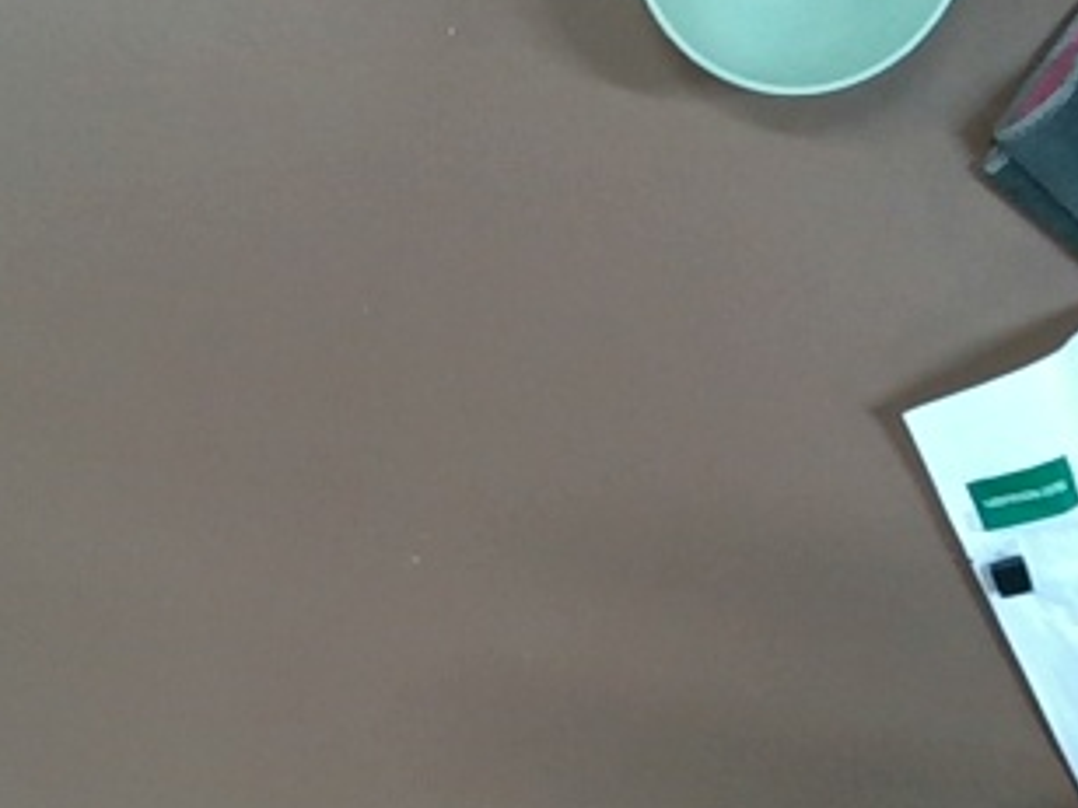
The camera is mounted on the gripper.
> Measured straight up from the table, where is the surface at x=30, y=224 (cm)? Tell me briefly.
It's 0.0 centimetres up.
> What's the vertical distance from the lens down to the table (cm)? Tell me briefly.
It's 54.5 centimetres up.
